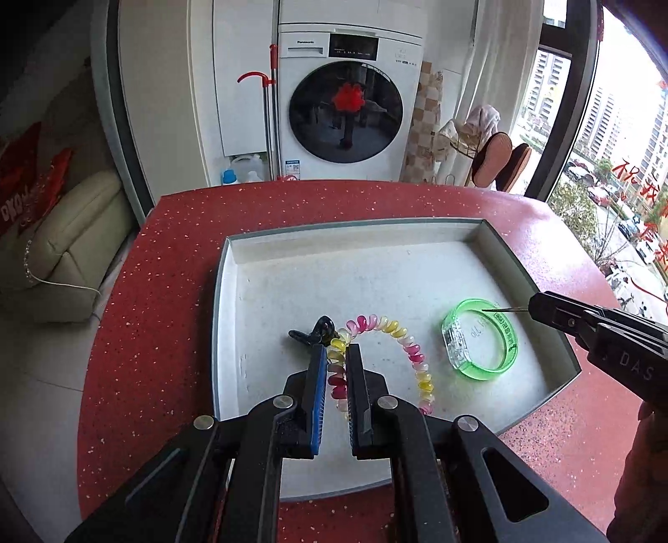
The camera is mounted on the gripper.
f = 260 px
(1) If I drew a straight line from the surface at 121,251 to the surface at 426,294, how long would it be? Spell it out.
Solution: one hundred twenty centimetres
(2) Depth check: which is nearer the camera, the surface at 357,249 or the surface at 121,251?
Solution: the surface at 357,249
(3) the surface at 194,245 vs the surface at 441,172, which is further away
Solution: the surface at 441,172
